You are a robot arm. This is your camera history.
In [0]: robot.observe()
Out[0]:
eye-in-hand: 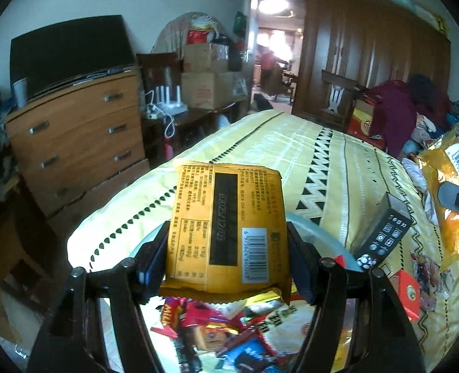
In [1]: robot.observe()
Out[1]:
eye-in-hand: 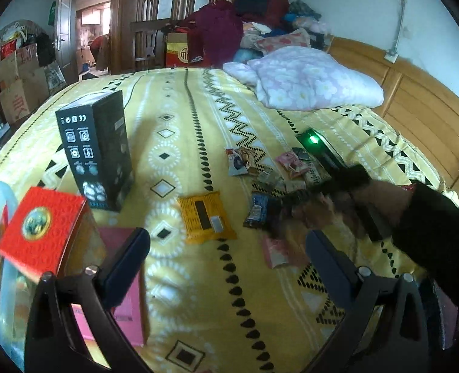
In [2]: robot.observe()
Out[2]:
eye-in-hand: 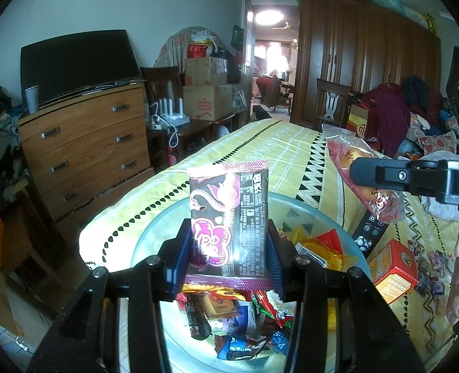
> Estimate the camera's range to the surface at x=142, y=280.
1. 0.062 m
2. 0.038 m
1
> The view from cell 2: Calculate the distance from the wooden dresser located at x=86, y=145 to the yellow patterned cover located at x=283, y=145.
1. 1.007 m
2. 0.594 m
1
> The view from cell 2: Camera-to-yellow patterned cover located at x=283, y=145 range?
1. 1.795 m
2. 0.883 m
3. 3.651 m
2
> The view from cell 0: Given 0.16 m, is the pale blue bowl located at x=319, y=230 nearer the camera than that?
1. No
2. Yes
1
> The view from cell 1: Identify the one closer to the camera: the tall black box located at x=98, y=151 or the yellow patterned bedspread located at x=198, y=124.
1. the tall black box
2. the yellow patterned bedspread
1
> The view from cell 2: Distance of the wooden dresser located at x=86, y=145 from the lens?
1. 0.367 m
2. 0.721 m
2
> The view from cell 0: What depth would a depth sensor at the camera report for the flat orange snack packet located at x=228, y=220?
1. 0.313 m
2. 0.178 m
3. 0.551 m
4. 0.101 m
4
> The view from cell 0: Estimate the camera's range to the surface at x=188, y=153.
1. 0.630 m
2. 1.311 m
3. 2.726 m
1
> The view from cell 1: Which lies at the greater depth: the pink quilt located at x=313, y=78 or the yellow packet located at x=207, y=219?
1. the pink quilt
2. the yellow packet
1
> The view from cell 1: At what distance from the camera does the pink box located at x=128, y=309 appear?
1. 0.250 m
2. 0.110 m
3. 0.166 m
3
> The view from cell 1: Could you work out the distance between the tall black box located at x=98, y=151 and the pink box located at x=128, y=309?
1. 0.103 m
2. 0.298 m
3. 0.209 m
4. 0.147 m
3
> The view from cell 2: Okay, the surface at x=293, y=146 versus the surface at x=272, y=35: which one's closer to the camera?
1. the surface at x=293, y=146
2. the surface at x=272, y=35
1
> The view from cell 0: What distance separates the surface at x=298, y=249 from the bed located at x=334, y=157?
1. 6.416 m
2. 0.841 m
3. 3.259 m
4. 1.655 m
2
